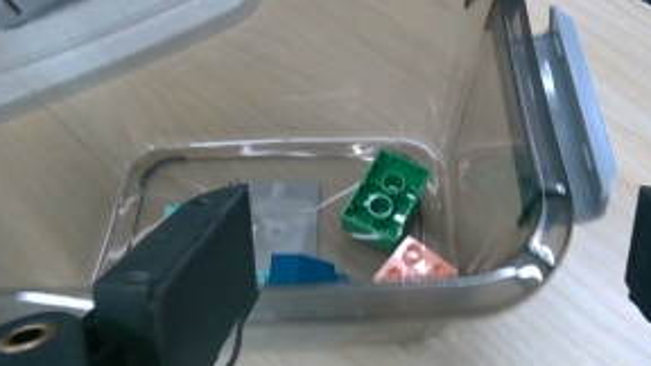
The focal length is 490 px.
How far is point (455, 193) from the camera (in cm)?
27.9
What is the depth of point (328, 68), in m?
0.272
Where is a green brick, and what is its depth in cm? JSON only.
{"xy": [389, 199], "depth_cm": 27.0}
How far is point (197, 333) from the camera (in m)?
0.073
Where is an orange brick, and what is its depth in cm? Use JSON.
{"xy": [417, 265], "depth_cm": 24.6}
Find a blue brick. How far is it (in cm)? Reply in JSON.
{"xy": [304, 269], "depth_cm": 23.7}
